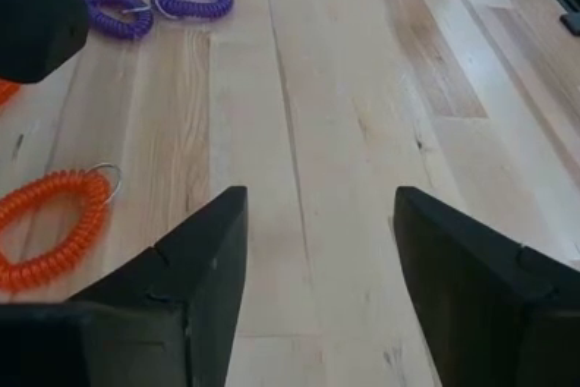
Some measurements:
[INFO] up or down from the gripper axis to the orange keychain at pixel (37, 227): down
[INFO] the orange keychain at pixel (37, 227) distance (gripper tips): 0.159m
